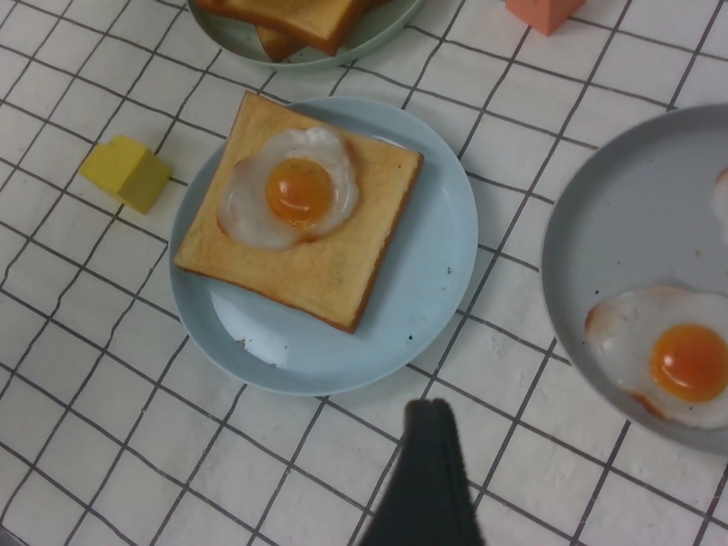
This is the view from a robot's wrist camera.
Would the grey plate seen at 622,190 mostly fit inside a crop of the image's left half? No
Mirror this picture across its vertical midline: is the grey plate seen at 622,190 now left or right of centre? Left
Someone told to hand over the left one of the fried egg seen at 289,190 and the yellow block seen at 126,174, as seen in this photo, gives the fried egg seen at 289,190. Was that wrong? Yes
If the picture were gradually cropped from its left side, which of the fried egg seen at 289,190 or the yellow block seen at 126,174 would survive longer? The fried egg
